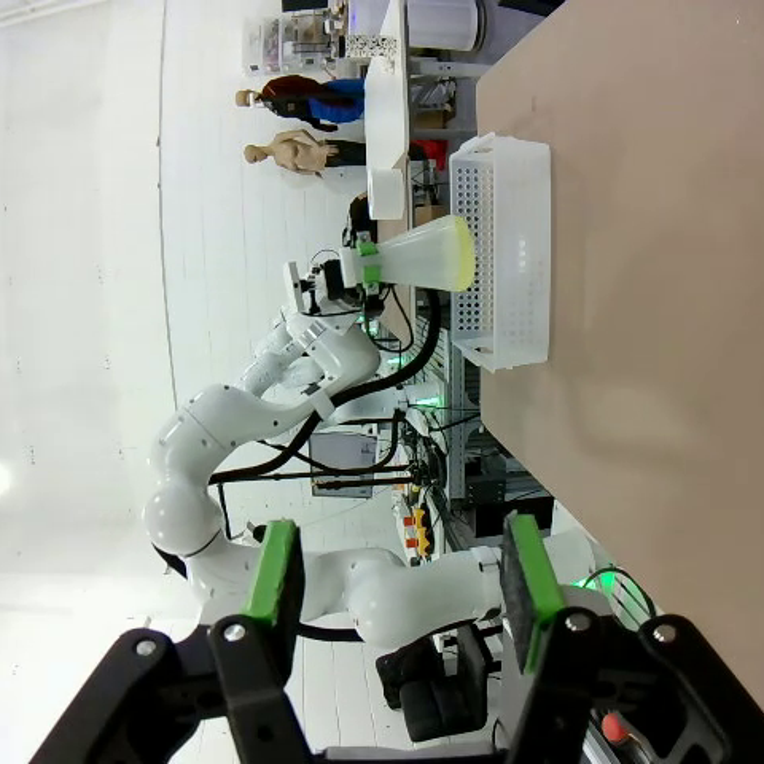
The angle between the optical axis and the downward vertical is 83 degrees.
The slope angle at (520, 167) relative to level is 81 degrees.
